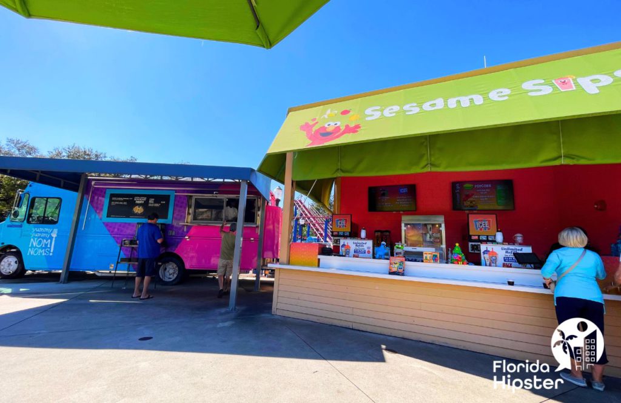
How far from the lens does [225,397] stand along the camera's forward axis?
7.05 ft

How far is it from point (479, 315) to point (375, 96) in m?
3.73

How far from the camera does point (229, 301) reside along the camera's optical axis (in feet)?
16.6

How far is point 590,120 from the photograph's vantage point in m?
3.20

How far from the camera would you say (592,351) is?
256cm

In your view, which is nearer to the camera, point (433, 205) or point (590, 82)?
point (590, 82)

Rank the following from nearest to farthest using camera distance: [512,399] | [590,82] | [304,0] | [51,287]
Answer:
[304,0], [512,399], [590,82], [51,287]

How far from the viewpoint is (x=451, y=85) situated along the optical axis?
3816 millimetres

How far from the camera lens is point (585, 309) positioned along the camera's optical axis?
2598mm

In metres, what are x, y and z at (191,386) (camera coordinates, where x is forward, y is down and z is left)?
(2.29, 1.70, 1.09)

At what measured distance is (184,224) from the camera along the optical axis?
22.4 ft

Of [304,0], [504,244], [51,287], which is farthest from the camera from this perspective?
[51,287]

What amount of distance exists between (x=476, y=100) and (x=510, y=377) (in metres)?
3.31

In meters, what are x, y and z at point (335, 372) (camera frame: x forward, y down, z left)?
(2.64, 1.82, -0.27)

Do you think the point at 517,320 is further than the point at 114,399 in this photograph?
Yes

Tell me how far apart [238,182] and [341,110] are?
12.3ft

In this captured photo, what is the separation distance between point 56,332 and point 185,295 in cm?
252

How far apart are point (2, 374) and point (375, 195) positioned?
6.02 meters

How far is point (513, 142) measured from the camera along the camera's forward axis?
358cm

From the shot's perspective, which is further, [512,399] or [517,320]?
[517,320]

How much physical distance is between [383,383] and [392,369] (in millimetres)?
342

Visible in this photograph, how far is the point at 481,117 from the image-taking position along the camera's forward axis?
2.98 metres

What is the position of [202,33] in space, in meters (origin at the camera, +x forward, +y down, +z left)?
(1.93, -1.30, 0.83)
